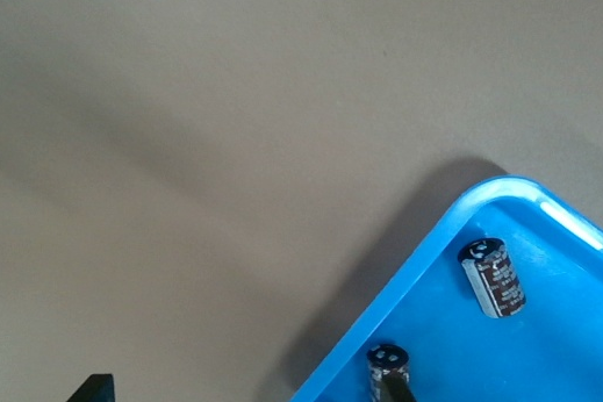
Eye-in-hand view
Could a small leftward step, from the camera's view, help line the gripper up with the capacitor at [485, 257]?
Answer: No
Which way should the camera pan to push the capacitor out of the frame as quickly as possible: left or right?
Answer: Left
